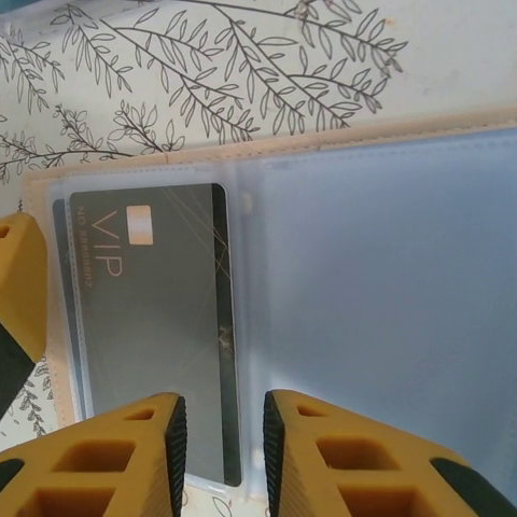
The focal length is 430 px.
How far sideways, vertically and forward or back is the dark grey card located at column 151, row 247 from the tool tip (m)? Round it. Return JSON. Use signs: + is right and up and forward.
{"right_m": -0.02, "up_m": 0.02, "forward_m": 0.04}

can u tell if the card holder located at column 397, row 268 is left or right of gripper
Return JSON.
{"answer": "right"}

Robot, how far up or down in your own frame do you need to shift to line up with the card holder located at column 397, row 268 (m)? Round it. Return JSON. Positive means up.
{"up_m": 0.03}

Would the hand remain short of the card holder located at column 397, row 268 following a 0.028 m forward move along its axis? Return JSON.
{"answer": false}

